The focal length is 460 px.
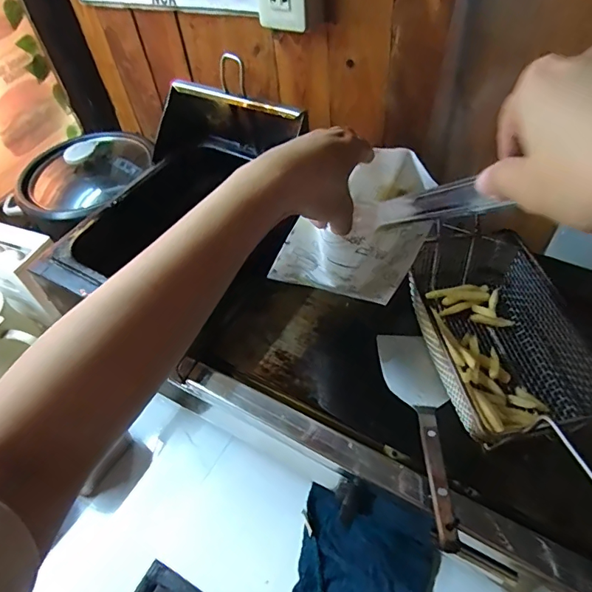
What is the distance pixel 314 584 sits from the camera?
1.587ft

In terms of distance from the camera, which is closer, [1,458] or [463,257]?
[1,458]

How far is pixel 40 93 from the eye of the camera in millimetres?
871

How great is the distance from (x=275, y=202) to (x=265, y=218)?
0.037 feet

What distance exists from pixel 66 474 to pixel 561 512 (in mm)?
386

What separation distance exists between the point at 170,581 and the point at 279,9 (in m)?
0.697

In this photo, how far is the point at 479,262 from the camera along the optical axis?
518 millimetres

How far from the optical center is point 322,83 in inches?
26.87

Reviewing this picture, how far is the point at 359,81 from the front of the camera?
0.657 metres

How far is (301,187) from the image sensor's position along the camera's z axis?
277mm

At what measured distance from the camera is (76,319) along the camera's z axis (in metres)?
0.241

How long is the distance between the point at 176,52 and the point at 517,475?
779mm

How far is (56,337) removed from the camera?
23.8 cm

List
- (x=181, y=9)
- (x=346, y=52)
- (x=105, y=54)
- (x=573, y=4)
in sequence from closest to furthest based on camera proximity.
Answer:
1. (x=573, y=4)
2. (x=346, y=52)
3. (x=181, y=9)
4. (x=105, y=54)

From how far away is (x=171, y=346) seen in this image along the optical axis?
0.260 metres

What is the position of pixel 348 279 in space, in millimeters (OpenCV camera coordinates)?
(50, -16, 435)

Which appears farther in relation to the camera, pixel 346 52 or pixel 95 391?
pixel 346 52

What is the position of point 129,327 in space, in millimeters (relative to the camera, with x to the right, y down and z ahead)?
(-86, 16, 237)

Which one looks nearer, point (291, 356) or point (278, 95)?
point (291, 356)

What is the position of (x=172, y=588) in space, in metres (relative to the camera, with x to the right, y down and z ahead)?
(-0.137, 0.324, 0.511)

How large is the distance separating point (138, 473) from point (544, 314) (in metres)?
0.515

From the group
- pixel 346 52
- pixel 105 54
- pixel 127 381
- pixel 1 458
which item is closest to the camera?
pixel 1 458

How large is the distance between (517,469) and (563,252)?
0.285 meters
